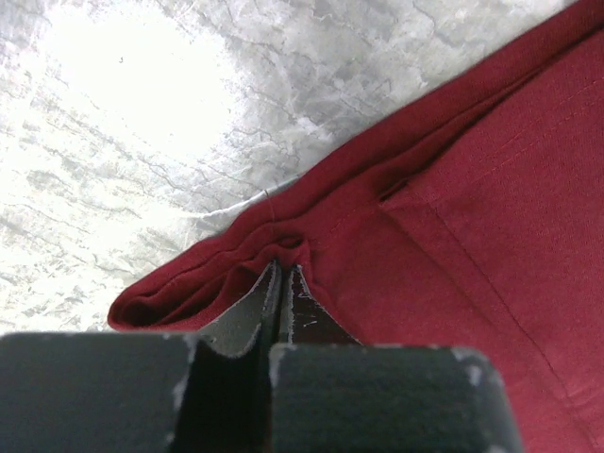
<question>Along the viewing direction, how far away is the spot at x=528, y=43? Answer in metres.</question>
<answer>0.110</answer>
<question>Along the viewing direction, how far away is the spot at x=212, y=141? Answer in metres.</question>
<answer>0.123</answer>
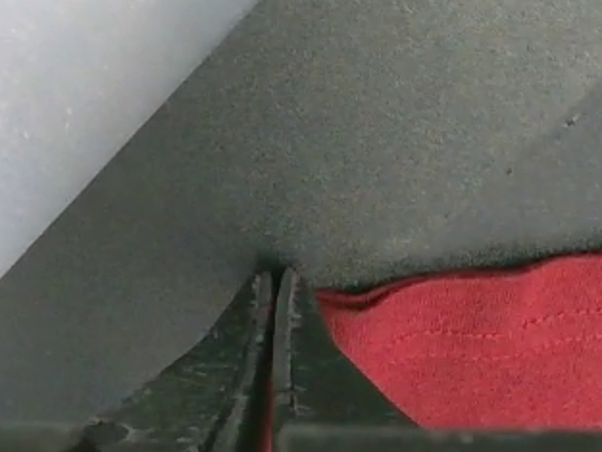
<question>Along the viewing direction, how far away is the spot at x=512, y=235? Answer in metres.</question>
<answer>0.149</answer>
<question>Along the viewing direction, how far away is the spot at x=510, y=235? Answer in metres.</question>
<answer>0.149</answer>
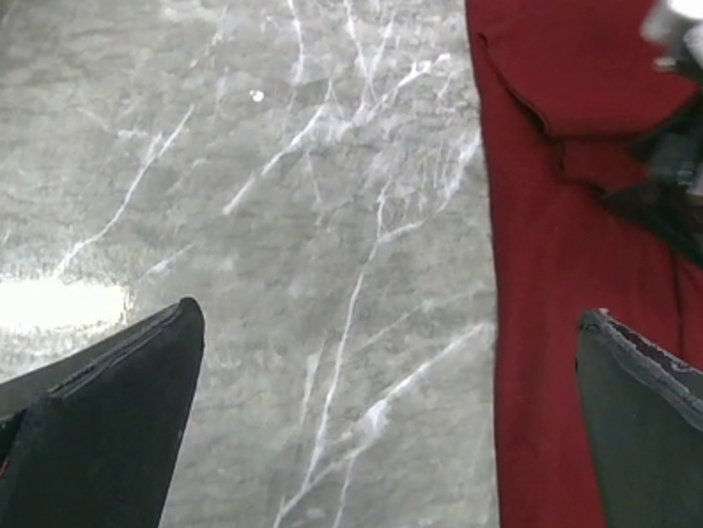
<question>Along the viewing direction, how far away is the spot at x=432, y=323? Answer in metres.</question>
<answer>0.383</answer>
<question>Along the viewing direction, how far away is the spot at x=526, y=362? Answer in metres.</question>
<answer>0.392</answer>
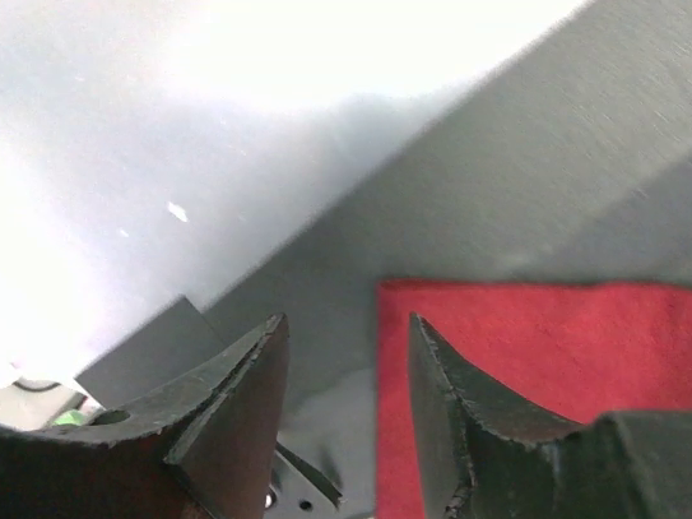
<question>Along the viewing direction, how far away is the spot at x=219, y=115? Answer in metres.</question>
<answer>0.156</answer>
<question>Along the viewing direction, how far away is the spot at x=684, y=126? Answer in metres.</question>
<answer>0.138</answer>
